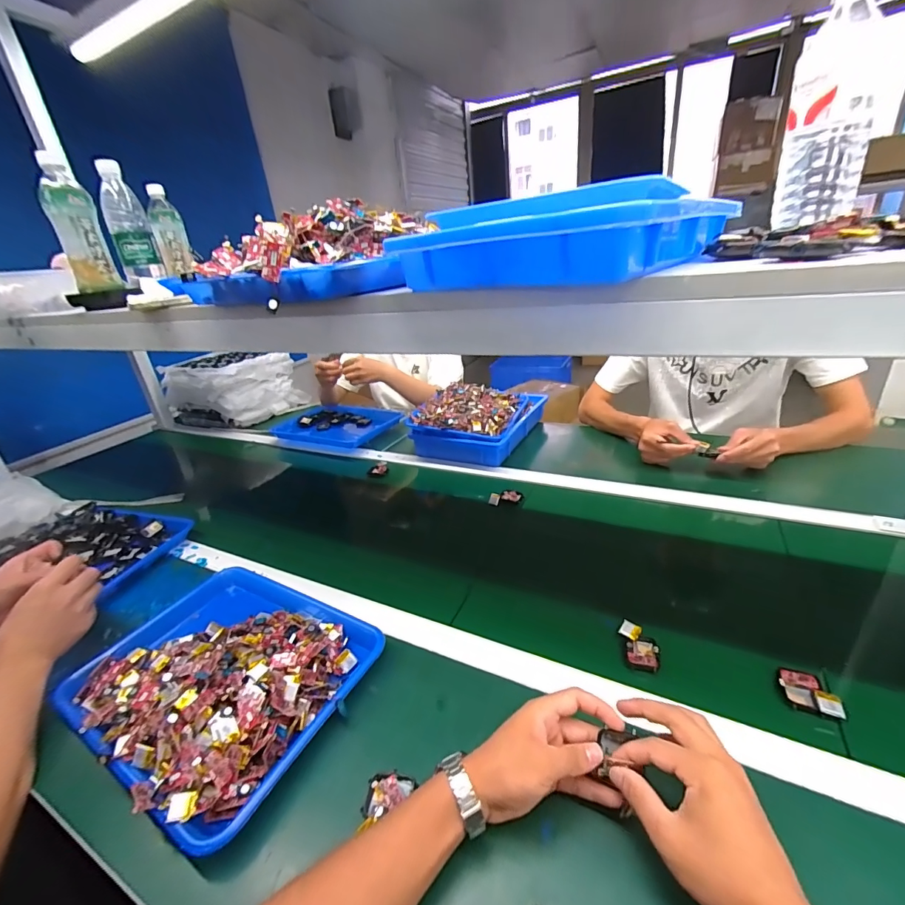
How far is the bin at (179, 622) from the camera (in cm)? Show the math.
Edges: (149, 815), (368, 623)
Physical span ≈ 36.2 cm
Span in pixels = √((368 - 149)² + (815 - 623)²) = 291 px
Focal length ≈ 420 px
Depth = focal length × physical span / span in pixels = 420 × 36.2 / 291 = 52.2 cm
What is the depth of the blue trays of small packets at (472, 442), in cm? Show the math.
Edges: (408, 432), (546, 401)
Physical span ≈ 36.4 cm
Span in pixels = √((546 - 408)² + (432 - 401)²) = 141 px
Depth = focal length × physical span / span in pixels = 420 × 36.4 / 141 = 108.4 cm
